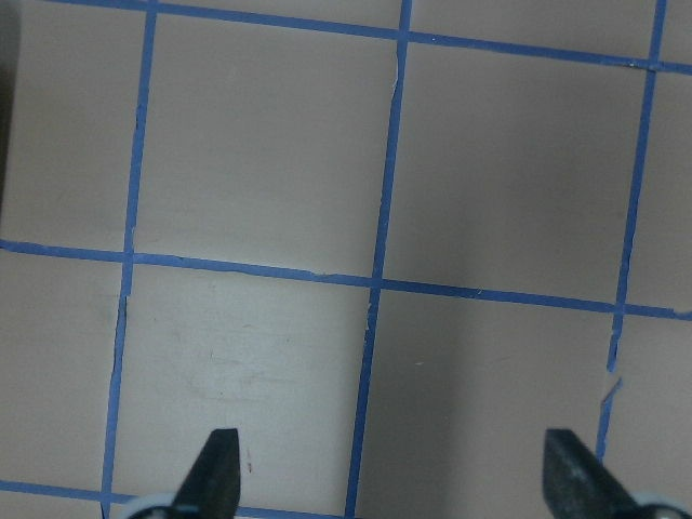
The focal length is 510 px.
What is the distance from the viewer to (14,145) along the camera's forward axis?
0.467 meters

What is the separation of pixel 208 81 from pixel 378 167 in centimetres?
17.5

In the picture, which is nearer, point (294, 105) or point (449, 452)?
point (294, 105)

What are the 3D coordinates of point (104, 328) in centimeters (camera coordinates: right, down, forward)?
(-24.1, 6.8, 48.6)

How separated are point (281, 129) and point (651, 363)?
1.397ft

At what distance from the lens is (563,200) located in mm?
479

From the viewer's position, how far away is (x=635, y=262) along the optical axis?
0.486 meters

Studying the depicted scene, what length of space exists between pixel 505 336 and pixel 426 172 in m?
0.177

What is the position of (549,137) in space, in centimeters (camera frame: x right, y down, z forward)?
(18.2, -11.2, 47.2)

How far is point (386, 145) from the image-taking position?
1.549 feet

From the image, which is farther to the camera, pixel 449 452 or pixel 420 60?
pixel 449 452

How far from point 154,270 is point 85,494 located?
0.231 metres

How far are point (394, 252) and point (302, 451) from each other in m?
0.216

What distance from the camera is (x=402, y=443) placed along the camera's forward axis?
501 mm

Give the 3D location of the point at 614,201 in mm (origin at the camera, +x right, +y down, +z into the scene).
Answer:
(246, -53, 479)

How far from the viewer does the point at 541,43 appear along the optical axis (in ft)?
1.521

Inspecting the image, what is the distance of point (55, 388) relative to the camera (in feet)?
1.612

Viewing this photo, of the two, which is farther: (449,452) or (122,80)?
(449,452)

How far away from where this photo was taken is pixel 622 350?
49.6 cm

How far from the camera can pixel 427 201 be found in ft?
1.569

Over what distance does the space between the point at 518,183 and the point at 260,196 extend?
24.4cm
